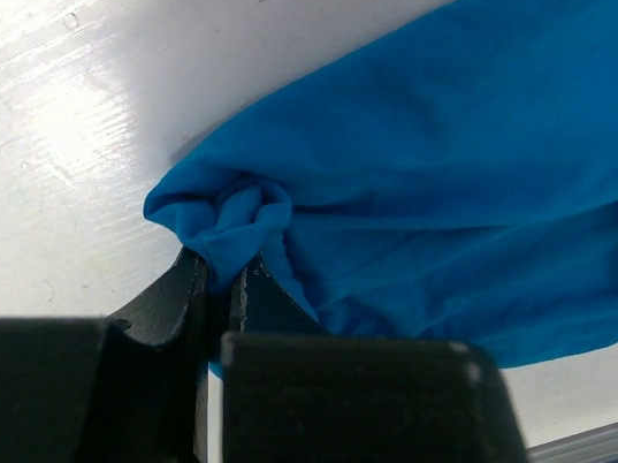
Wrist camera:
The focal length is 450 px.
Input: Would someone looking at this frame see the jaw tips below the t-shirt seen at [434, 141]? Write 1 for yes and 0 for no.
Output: 1
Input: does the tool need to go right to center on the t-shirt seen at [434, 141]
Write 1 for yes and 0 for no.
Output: 1
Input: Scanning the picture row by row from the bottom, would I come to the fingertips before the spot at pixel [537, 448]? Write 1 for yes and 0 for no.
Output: 0
